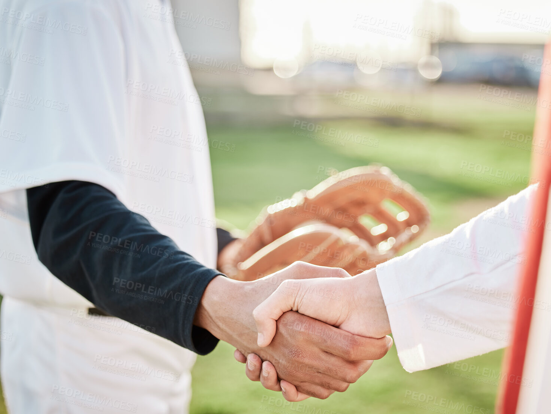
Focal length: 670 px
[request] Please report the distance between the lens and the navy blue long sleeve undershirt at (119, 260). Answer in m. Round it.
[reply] 0.62 meters
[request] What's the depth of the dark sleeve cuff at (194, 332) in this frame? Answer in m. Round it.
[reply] 0.65 meters
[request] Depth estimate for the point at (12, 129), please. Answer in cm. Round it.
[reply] 65 centimeters
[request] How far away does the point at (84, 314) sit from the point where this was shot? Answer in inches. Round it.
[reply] 29 inches
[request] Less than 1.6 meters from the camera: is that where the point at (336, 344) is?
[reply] yes
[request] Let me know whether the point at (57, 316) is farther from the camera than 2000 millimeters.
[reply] no
